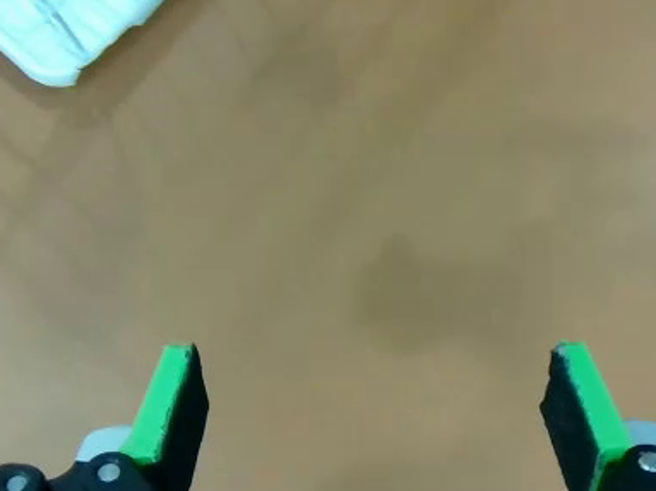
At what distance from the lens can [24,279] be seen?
323mm

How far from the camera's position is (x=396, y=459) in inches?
12.71

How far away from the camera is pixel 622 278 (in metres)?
0.333

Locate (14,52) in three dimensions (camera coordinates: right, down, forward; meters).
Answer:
(-0.185, -0.107, 0.317)

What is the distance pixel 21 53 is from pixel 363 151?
207 millimetres

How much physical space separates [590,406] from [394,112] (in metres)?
0.248

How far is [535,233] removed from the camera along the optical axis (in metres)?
0.333

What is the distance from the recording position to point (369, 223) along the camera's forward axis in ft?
1.083

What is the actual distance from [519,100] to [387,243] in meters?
0.114

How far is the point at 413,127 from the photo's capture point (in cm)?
33.4

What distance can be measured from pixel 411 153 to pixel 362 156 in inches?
1.08

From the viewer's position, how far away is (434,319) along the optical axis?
12.92 inches

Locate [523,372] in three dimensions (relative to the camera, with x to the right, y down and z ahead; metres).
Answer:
(0.107, 0.072, 0.328)

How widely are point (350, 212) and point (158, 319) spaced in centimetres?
11.8

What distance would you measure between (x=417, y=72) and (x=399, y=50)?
0.016 metres

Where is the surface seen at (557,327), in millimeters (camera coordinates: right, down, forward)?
(128, 48, 330)

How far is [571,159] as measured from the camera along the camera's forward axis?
33.6 centimetres

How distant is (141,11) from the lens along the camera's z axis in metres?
0.321
